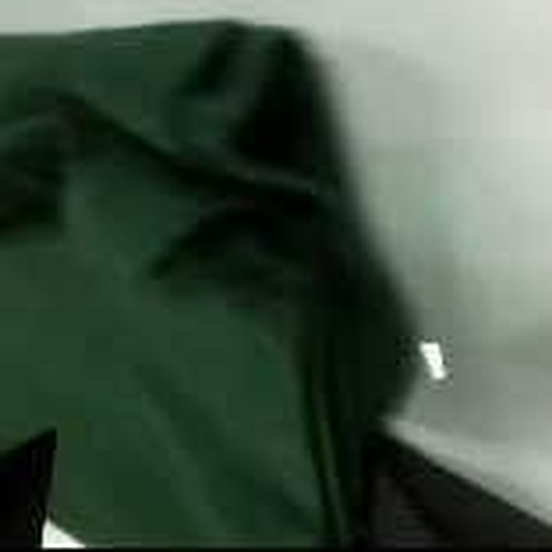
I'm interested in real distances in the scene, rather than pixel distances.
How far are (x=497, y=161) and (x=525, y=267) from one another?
1.9 cm

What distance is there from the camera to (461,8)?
0.399 feet

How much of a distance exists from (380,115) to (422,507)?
7.6cm

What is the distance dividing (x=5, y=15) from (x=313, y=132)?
7.9cm

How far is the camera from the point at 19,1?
6.78 inches

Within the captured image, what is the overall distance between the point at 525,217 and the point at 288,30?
0.164 ft

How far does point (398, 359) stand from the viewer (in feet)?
0.550

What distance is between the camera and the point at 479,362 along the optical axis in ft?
0.511

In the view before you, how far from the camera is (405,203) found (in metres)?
0.146

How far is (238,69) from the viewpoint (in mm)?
150

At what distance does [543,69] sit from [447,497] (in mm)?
80

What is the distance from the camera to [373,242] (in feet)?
0.507

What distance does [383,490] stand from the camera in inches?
7.05

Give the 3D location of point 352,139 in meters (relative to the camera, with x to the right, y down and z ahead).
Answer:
(0.013, -0.024, 0.144)

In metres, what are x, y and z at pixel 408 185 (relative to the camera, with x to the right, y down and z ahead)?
(0.023, -0.016, 0.143)

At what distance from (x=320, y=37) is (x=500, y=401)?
7.6cm

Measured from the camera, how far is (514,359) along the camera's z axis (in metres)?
0.151

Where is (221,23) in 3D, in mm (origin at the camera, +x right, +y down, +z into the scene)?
(-10, -45, 146)
